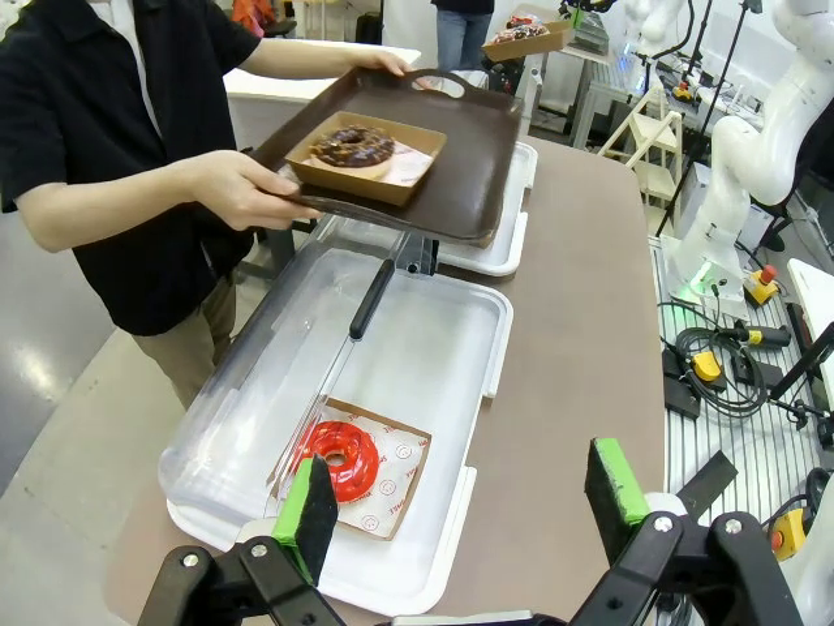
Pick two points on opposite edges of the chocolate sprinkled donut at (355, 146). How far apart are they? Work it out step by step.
Actual span ≈ 9.7 cm
Edge pixels: (313, 146), (394, 146)
Apparent span = 394 - 313 = 81 px
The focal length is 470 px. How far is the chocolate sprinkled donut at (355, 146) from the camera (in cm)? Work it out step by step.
Distance from the camera = focal length · actual span / apparent span = 470 · 9.7 / 81 = 56.3 cm
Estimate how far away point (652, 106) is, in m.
1.862
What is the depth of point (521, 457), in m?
0.535
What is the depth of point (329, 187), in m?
0.517
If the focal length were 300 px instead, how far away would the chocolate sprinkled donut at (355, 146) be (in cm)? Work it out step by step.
Distance from the camera = focal length · actual span / apparent span = 300 · 9.7 / 81 = 35.9 cm
